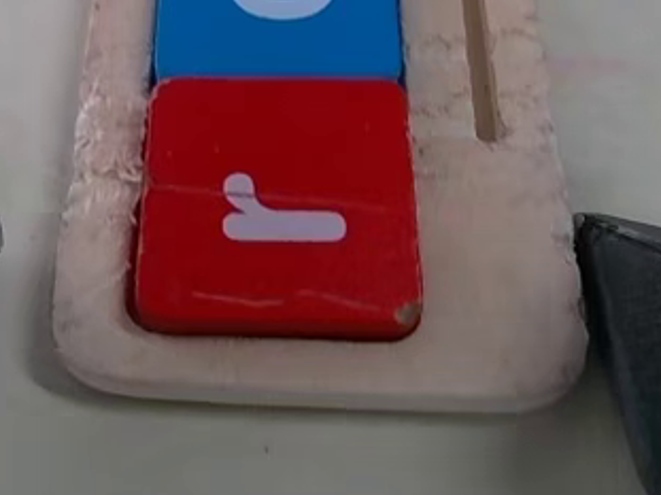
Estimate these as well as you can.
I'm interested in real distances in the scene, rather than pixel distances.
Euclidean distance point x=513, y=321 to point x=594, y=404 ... 1.5 centimeters
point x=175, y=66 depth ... 10.1 centimeters
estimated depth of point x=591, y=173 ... 11.3 centimeters
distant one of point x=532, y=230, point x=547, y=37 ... point x=547, y=37
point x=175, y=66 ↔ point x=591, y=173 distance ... 5.5 centimeters
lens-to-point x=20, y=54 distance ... 11.6 centimeters
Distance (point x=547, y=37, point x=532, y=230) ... 3.6 centimeters
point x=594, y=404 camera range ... 10.2 centimeters
